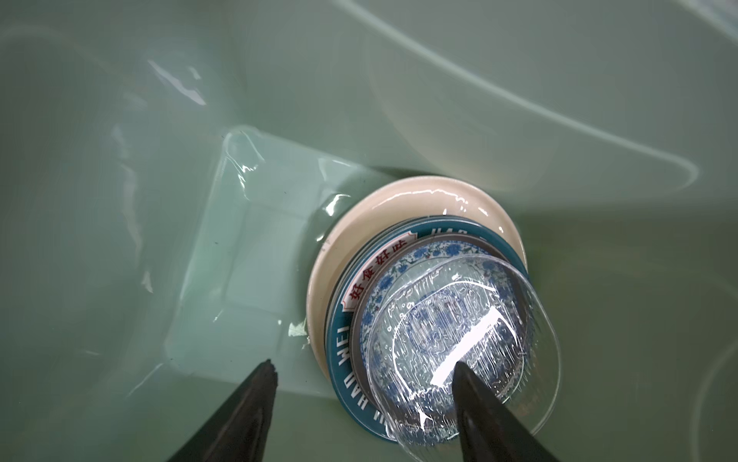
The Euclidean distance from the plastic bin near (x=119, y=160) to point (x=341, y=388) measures 19.1 cm.
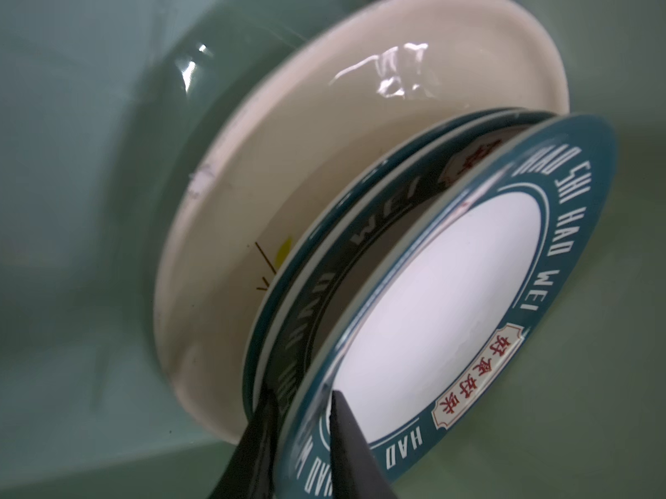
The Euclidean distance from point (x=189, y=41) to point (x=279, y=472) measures 11.7 cm.
